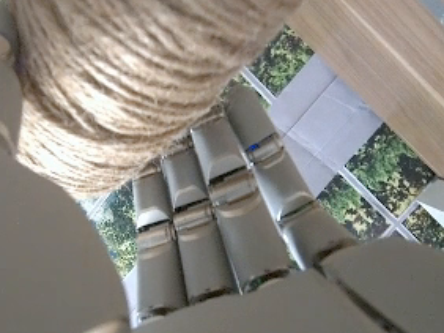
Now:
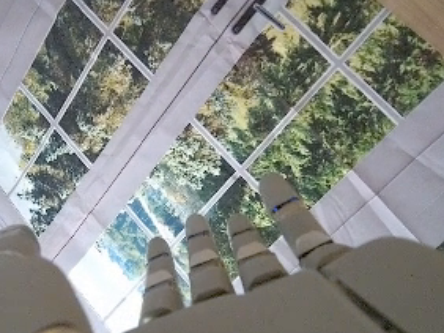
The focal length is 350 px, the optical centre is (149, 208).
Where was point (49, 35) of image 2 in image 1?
out of view
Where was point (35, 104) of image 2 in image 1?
out of view
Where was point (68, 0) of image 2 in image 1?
out of view
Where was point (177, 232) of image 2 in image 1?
hidden
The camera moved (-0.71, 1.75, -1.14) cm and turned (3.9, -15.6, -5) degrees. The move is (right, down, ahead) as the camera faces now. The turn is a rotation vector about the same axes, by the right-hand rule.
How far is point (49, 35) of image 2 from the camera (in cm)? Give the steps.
In image 1: out of view, so can't triangulate
Depth by eye ≈ 70.1 cm
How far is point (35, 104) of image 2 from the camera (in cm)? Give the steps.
In image 1: out of view, so can't triangulate
Depth by eye ≈ 73.9 cm
